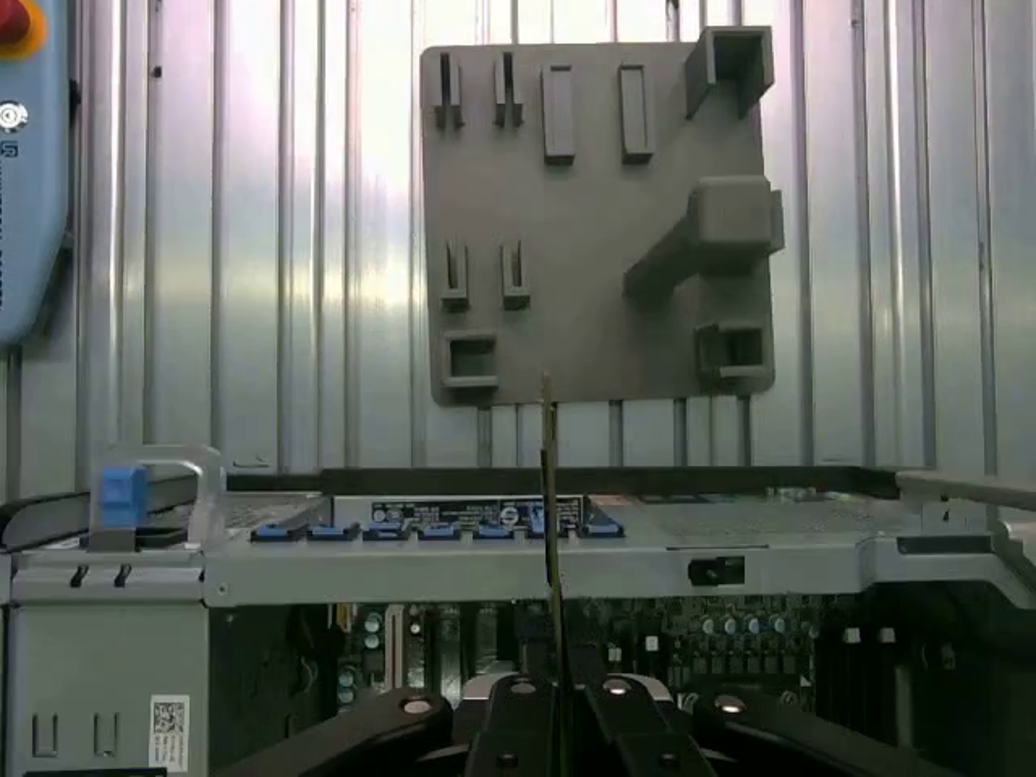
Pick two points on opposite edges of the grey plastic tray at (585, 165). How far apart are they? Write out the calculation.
Actual size ≈ 21.4 cm
Edges: (596, 46), (610, 399)
Apparent size = √((610 − 596)² + (399 − 46)²) = 353 px
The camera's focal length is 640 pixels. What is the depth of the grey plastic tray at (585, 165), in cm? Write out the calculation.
Depth = focal length × actual size / apparent size = 640 × 21.4 / 353 = 38.8 cm
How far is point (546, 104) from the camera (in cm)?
37.4
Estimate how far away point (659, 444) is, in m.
0.39
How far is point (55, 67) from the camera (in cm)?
35.1
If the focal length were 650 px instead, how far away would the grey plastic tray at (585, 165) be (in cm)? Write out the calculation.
Depth = focal length × actual size / apparent size = 650 × 21.4 / 353 = 39.4 cm
